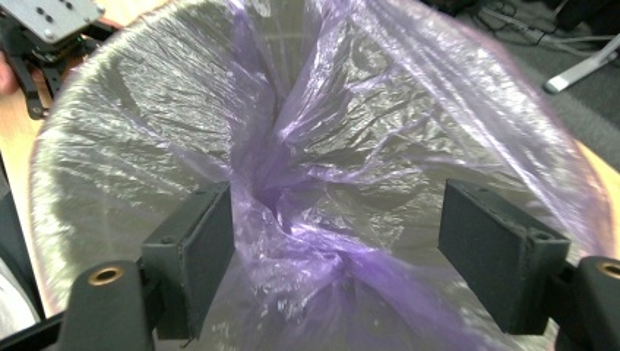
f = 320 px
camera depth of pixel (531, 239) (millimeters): 65
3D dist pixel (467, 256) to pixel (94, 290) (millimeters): 87
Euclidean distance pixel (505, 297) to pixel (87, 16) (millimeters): 375
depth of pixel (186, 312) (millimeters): 67
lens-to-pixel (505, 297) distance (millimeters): 71
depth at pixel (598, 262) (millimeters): 62
